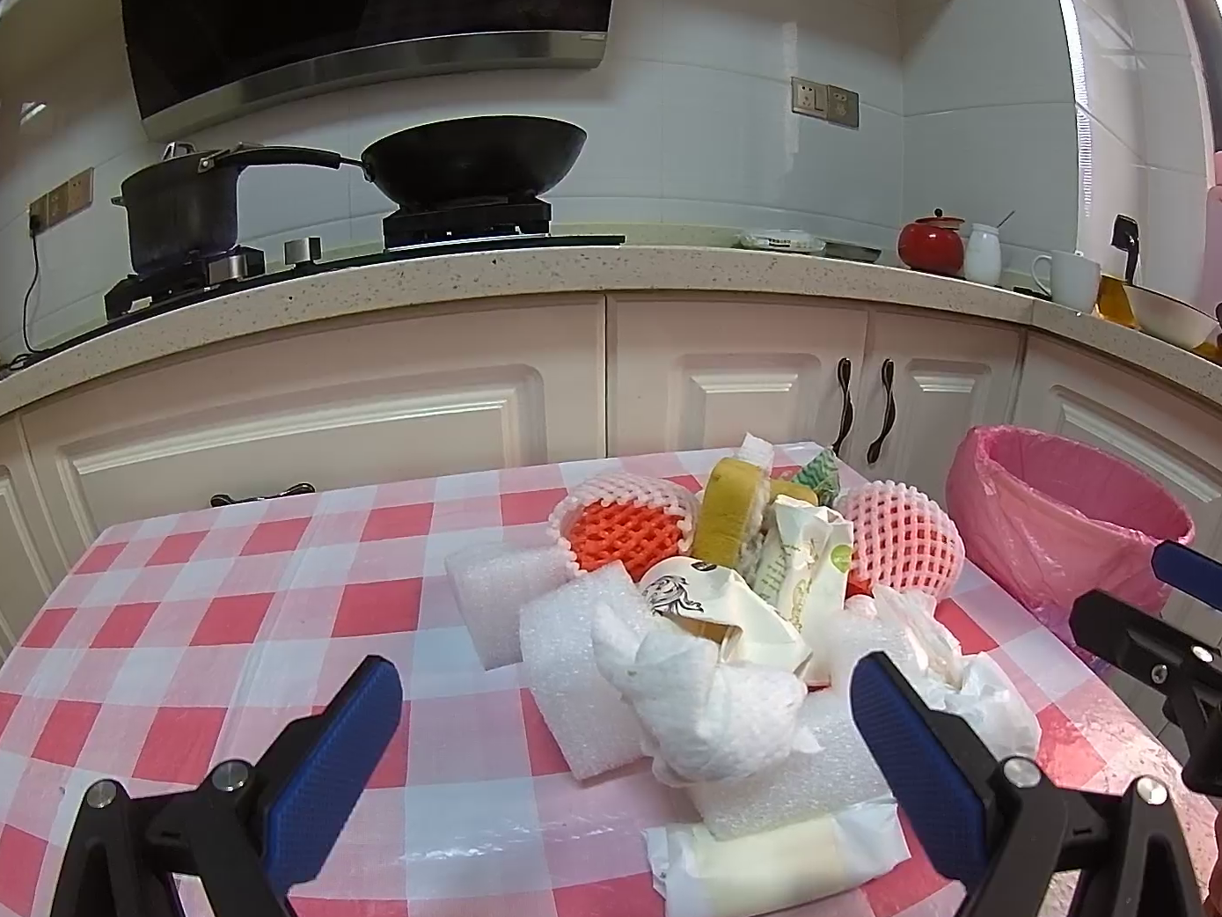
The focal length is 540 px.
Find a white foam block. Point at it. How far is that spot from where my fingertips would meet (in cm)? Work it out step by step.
Where the fingertips would meet: pixel (625, 650), depth ≈ 13.1 cm
White foam block: pixel (592, 726), depth ≈ 18.6 cm
Forward = object depth − fingertip depth = 18.6 − 13.1 = 5.5 cm
Right of the fingertips ≈ -1.2 cm
Down from the fingertips ≈ 4.4 cm
Straight-line distance = √(forward² + right² + down²) = √(5.5² + (-1.2)² + 4.4²) = 7.1 cm
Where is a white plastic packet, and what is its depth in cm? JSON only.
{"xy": [709, 881], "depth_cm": 15.0}
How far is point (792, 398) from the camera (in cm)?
55.6
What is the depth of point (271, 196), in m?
0.750
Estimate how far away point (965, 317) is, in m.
0.550
